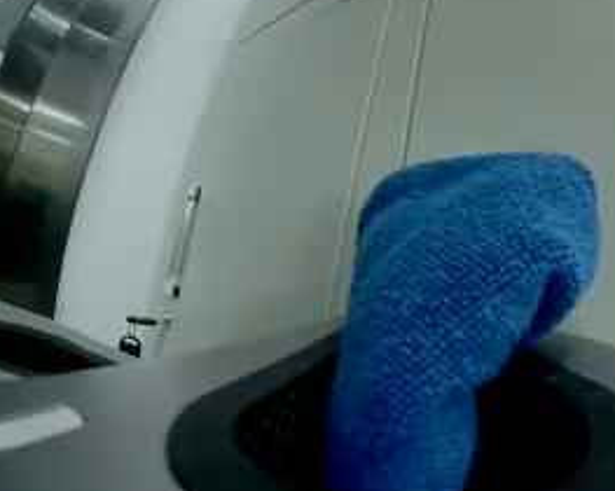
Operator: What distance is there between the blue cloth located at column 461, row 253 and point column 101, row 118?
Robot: about 41.7 centimeters
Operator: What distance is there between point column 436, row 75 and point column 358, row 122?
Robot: about 5.3 centimeters
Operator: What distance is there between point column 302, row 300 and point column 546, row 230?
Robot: about 15.1 centimeters
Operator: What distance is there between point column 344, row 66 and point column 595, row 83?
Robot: about 15.8 centimeters
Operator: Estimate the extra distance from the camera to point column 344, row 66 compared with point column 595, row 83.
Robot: about 12.2 centimeters
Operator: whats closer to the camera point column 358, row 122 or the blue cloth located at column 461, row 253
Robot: the blue cloth located at column 461, row 253
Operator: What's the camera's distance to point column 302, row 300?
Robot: about 20.0 centimeters
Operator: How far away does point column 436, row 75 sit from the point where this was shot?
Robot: about 14.8 centimeters
